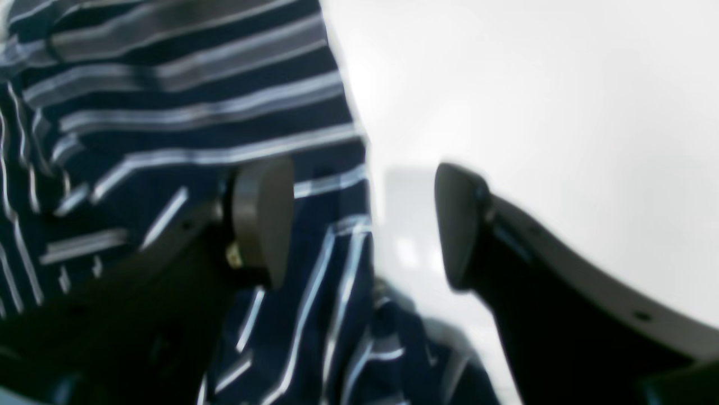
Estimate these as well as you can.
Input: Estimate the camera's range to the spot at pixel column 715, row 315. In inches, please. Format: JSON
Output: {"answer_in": 7.2}
